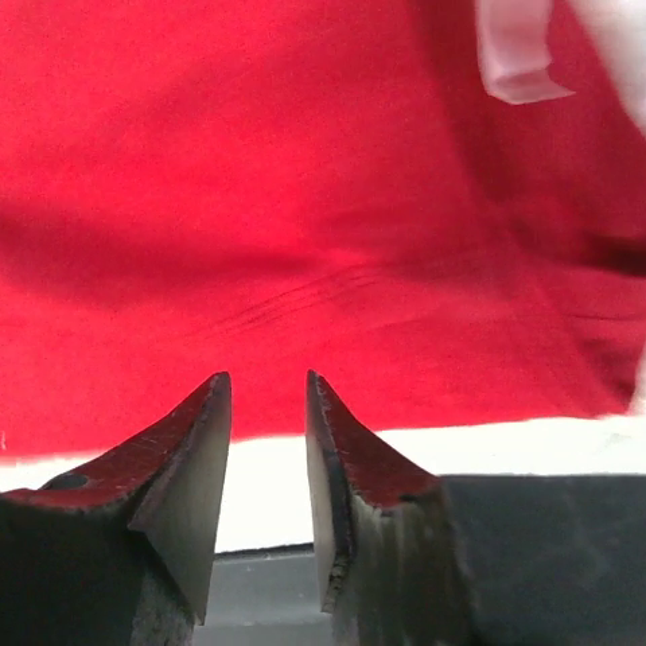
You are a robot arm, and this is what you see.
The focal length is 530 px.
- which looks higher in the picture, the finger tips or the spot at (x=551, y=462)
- the finger tips
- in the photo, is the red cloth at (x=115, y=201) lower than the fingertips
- no
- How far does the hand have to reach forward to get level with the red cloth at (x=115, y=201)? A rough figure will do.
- about 7 cm
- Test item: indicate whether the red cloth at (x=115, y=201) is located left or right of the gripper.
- left
